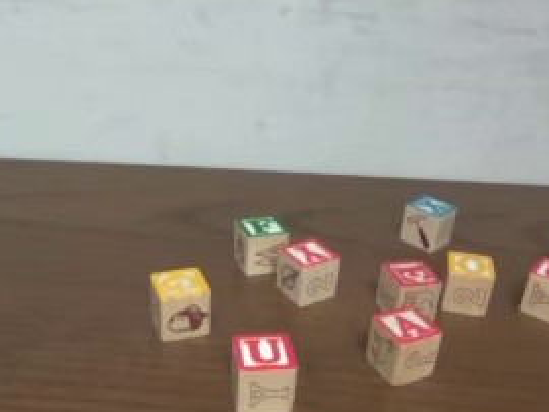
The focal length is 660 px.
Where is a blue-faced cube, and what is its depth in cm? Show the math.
Location: (428, 212)
Edge pixels: (402, 215), (452, 231)
Apparent size = √((452 − 402)² + (231 − 215)²) = 52 px
True size ≈ 4.0 cm
Depth = focal length × true size ÷ apparent size = 660 × 4.0 ÷ 52 = 50.8 cm
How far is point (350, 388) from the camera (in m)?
0.37
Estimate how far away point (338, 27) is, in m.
0.56
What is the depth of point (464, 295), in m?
0.43
